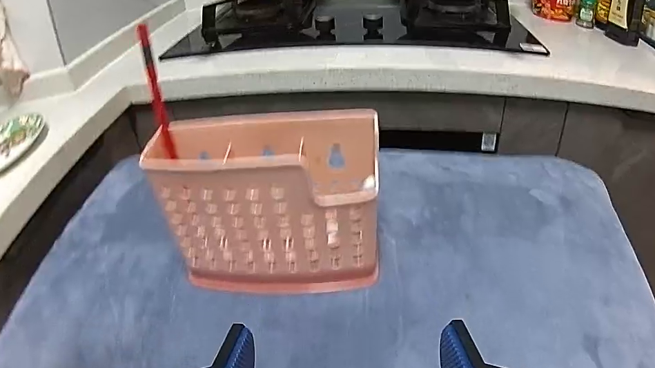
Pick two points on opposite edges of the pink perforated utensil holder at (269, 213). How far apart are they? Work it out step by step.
True size ≈ 16.1 cm
Opposite edges: (257, 114), (266, 292)
Size in the image = √((266 − 257)² + (292 − 114)²) = 178 px
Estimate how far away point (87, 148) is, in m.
0.59
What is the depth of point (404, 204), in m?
0.47
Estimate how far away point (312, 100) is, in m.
0.70
